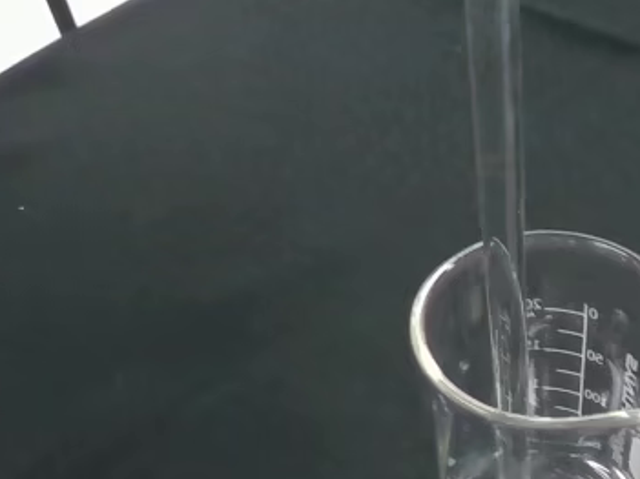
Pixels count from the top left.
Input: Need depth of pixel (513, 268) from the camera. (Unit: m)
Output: Approx. 0.291m.
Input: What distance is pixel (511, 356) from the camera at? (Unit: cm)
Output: Approx. 30.9cm.
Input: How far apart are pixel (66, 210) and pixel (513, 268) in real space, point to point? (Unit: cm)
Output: Approx. 25.0cm.
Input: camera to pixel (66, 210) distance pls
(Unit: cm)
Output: Approx. 48.3cm.
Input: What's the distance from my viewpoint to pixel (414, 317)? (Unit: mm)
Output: Approx. 277mm.
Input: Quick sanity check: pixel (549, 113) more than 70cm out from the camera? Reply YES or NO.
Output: NO.
